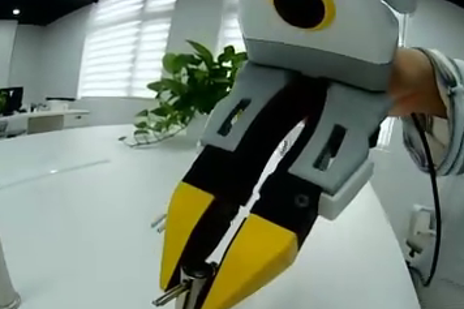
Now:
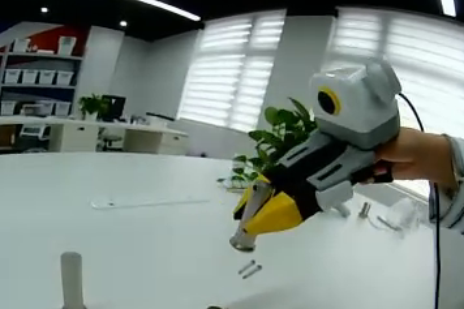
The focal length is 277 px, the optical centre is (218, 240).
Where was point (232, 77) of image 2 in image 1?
[130, 45]
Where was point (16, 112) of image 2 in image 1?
out of view
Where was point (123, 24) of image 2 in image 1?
[16, 12]
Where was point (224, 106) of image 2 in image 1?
[124, 75]
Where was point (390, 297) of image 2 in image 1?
[342, 225]
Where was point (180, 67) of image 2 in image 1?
[76, 45]
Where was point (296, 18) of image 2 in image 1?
out of view
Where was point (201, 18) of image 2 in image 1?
out of view
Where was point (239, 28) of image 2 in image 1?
out of view
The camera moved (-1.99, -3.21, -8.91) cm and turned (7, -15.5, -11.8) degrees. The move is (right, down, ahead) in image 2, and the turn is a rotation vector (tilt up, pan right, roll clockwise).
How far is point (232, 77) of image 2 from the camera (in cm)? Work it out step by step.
Same point in image 1: (130, 45)
Lens distortion: too large to triangulate
Depth by eye ≈ 328.8 cm
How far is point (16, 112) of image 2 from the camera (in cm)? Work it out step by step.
Same point in image 1: out of view, so can't triangulate
Depth by eye ≈ 347.4 cm
